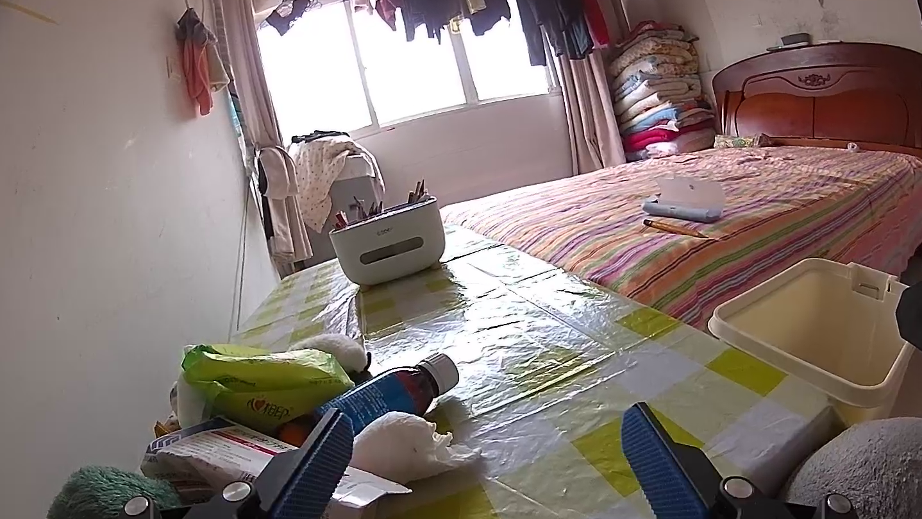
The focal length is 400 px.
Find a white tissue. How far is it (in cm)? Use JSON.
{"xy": [399, 448], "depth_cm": 19.6}
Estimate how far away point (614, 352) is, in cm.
29.7
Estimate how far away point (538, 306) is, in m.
0.427
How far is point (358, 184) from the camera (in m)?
2.106
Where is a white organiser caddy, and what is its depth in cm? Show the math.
Location: (396, 242)
Edges: (340, 263), (442, 225)
Span in pixels = sqrt((442 - 340)**2 + (263 - 225)**2) = 109 px
Real span ~ 19.2 cm
Distance = focal length * real span / span in pixels = 400 * 19.2 / 109 = 70.5 cm
